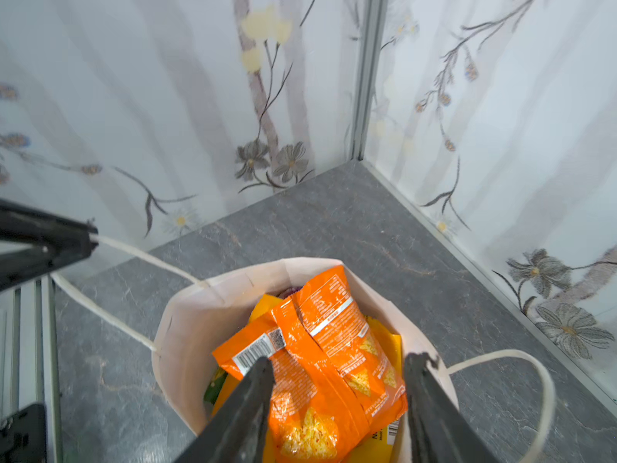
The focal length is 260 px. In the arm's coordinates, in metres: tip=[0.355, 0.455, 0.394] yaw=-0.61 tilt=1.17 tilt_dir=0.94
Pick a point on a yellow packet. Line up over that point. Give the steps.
Yellow packet: pixel (385, 336)
Where the gripper would land: (326, 420)
Gap right in the picture ≈ 0.054 m
Gap up in the picture ≈ 0.064 m
Picture right, in the arm's axes = (cos(yaw), sin(yaw)) = (cos(-0.61), sin(-0.61)) = (0.820, -0.573)
Picture up, in the arm's axes = (-sin(yaw), cos(yaw)) = (0.573, 0.820)
Move = gap right × picture right + gap up × picture up = 0.054 × (0.820, -0.573) + 0.064 × (0.573, 0.820) = (0.081, 0.022) m
Goal = tip + move = (0.355, 0.455) + (0.081, 0.022) = (0.436, 0.477) m
Length of the move = √(0.081² + 0.022²) = 0.084 m
Already lined up (within 0.02 m)? 0.084 ≥ 0.02, so no
